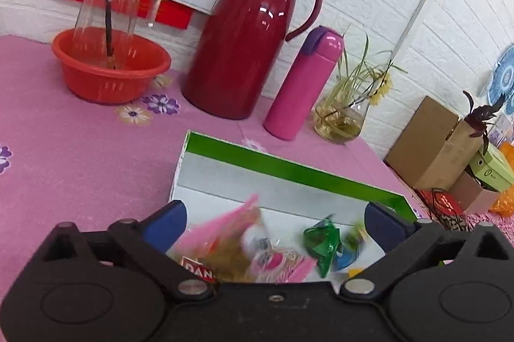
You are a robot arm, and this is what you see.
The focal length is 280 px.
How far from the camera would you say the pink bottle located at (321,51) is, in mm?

416 millimeters.

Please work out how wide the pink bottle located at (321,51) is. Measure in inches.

2.4 inches.

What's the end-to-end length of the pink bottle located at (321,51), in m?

0.199 meters.

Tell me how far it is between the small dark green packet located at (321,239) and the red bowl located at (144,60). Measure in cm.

37.5 centimeters.

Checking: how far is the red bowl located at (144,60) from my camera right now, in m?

0.412 meters.

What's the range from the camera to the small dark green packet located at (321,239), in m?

0.270 meters.

